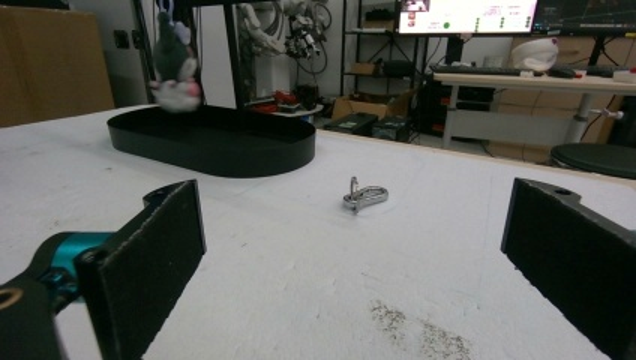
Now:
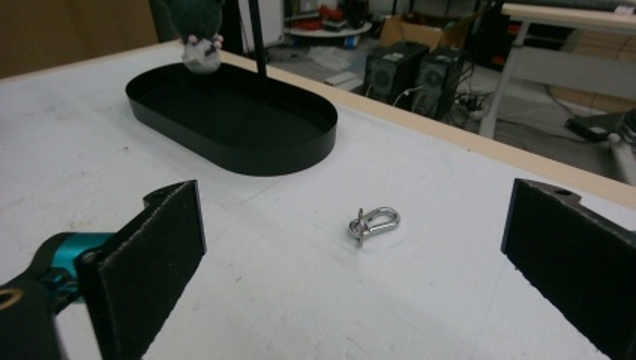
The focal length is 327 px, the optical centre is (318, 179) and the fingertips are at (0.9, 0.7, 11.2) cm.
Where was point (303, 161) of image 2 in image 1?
[290, 162]
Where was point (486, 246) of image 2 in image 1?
[470, 205]
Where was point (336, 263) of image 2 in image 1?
[337, 226]
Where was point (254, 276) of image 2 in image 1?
[259, 242]
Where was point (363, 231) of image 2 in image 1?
[358, 200]
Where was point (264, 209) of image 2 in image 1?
[259, 198]
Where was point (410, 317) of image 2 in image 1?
[417, 254]
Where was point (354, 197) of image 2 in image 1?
[342, 184]
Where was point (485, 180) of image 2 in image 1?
[454, 167]
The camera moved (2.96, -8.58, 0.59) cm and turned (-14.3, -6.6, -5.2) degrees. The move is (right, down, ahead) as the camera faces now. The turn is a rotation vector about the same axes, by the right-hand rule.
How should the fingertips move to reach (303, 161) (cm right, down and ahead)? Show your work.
Same point in image 1: (290, 162)
Lens distortion: small
Corrected for the turn = (290, 162) rotated by (14.3, 6.6, 5.2) degrees = (333, 77)
Shift in y = 77 − 161 = -84 px
Pixels from centre = 77 − 179 = -102 px
Depth = (focal length × move down − pixels from centre × move ahead) / shift = (327 × (-8.58) − (-102) × 0.59) / (-84) = (-2805.66 − (-60.18)) / (-84) = -2745.48 / (-84) = 32.7 cm
Right of the camera = (x − centre x) × depth / focal length = (303 − 318) × 32.7 / 327 = -1.5 cm
Down from the camera = (y − centre y) × depth / focal length = (161 − 179) × 32.7 / 327 = -1.8 cm
Offset = (right, down, depth) − fingertips = (-1.5, -1.8, 32.7) − (0.9, 0.7, 11.2) = (-2.4, -2.5, 21.5) cm
Is that point where the fingertips would close? no
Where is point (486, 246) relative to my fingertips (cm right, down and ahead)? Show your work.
Same point in image 1: (470, 205)
Lens distortion: small
Corrected for the turn = (470, 205) rotated by (14.3, 6.6, 5.2) degrees = (520, 138)
Shift in y = 138 − 246 = -108 px
Pixels from centre = 138 − 179 = -41 px
Depth = (focal length × move down − pixels from centre × move ahead) / shift = (327 × (-8.58) − (-41) × 0.59) / (-108) = (-2805.66 − (-24.19)) / (-108) = -2781.47 / (-108) = 25.8 cm
Right of the camera ≈ 13.4 cm
Down from the camera ≈ 5.4 cm
Offset = (right, down, depth) − fingertips = (13.4, 5.4, 25.8) − (0.9, 0.7, 11.2) = (12.5, 4.7, 14.6) cm
Is that point where the fingertips would close? no
